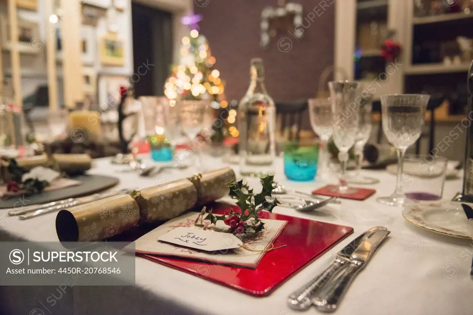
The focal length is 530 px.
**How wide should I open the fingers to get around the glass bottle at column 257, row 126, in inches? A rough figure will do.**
3 inches

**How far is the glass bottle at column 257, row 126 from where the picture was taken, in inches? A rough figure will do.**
49 inches

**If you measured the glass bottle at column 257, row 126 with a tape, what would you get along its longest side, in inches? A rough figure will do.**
11 inches

